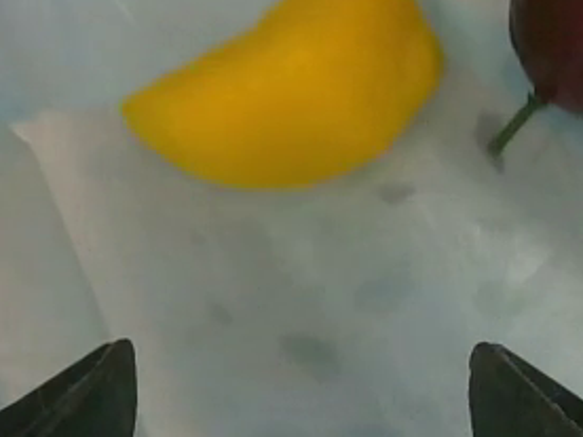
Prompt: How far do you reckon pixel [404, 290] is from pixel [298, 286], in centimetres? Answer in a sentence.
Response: Measured point to point, pixel [404, 290] and pixel [298, 286] are 3.2 centimetres apart.

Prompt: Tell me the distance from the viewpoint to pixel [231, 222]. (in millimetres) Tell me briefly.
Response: Pixel [231, 222] lies at roughly 255 millimetres from the camera.

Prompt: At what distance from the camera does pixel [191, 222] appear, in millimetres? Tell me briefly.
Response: The range from the camera to pixel [191, 222] is 259 millimetres.

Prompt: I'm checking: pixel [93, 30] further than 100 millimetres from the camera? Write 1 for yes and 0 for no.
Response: 1

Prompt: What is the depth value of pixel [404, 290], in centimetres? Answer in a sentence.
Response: Seen from the camera, pixel [404, 290] lies at a depth of 23.9 centimetres.

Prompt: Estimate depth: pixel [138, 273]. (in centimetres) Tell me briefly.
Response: From the lens, pixel [138, 273] is about 26.3 centimetres away.

